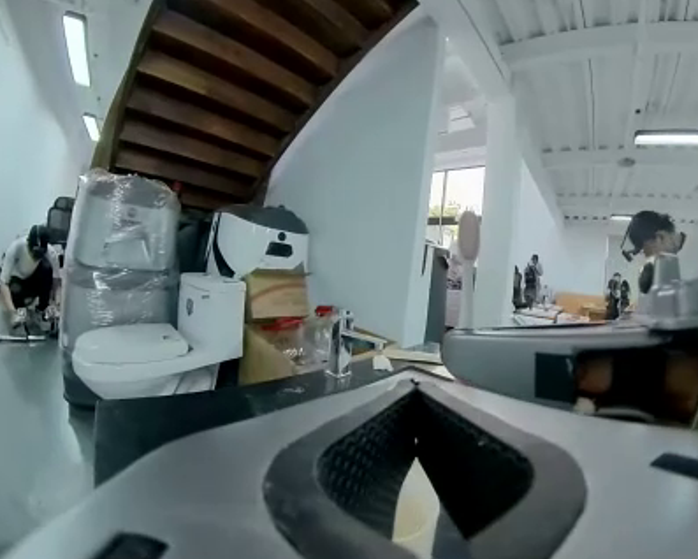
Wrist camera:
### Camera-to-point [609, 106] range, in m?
Depth: 1.40 metres.

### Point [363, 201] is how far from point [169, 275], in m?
Just about 1.12 metres.

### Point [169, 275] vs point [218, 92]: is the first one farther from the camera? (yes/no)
no

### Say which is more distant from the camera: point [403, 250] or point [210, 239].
I'd go with point [210, 239].

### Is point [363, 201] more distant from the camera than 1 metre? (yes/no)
yes

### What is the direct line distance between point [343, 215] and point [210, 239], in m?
Estimated: 0.83 metres.

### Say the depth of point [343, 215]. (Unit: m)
It's 1.65 metres away.

